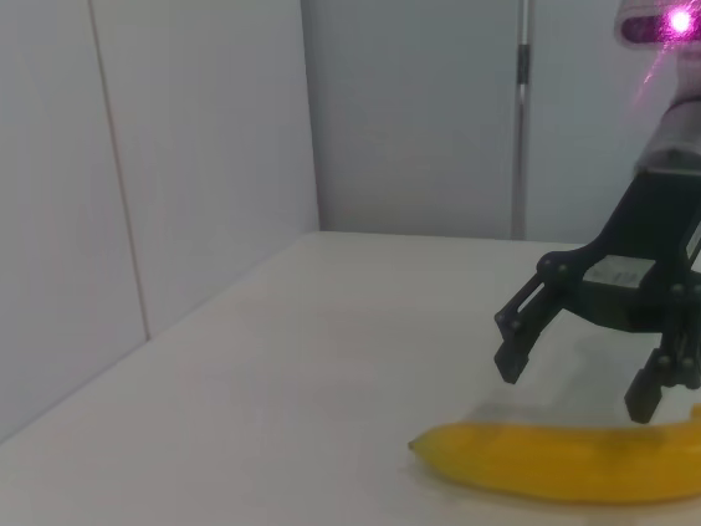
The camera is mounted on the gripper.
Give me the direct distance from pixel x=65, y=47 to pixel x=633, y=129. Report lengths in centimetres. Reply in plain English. Pixel x=633, y=129 lies at a distance from pixel x=65, y=47 of about 54.8 cm.
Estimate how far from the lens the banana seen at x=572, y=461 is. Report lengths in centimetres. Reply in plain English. The range from the camera to the banana seen at x=572, y=461 is 40.3 cm.
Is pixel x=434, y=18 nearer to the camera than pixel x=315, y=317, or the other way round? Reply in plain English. Measured from the camera, the closer of pixel x=315, y=317 and pixel x=434, y=18 is pixel x=315, y=317.
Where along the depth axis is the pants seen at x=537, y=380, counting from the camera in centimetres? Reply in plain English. The camera can't see the pants from here.
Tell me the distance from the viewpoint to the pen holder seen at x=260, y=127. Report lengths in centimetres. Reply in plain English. I can't tell, because I don't see any pen holder.
